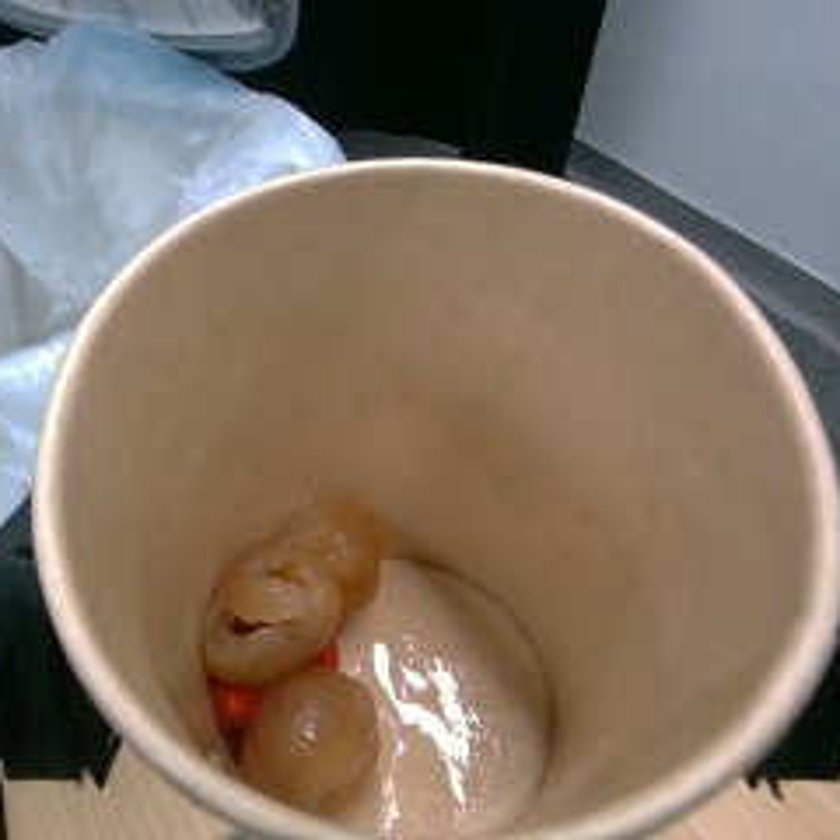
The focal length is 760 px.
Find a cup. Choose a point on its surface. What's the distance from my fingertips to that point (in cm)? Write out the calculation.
Where the fingertips would meet: at (390, 463), depth: about 11.2 cm
Cup: at (421, 337), depth: about 11.3 cm
Forward = object depth - fingertip depth = 11.3 - 11.2 = 0.1 cm
Right of the fingertips: about 0.5 cm
Down from the fingertips: about -1.9 cm
Distance = sqrt(forward^2 + right^2 + down^2) = sqrt(0.1^2 + 0.5^2 + (-1.9)^2) = 2.0 cm
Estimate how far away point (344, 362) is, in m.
0.117
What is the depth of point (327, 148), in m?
0.293
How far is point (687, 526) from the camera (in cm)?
8.8
